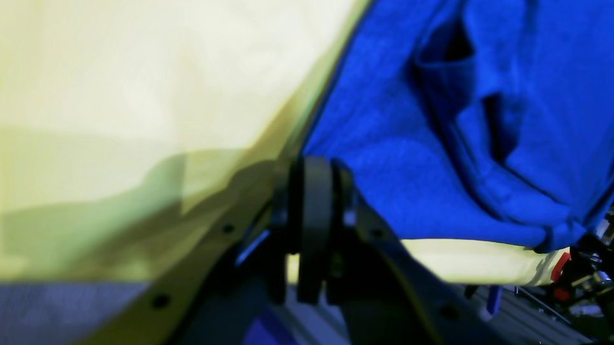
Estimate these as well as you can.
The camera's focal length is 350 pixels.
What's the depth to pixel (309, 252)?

9.5 centimetres

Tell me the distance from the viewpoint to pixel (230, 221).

8.9 centimetres

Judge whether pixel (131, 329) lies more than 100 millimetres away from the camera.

no

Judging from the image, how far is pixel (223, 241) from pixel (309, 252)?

2.5 centimetres

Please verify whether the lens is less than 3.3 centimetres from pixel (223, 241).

no

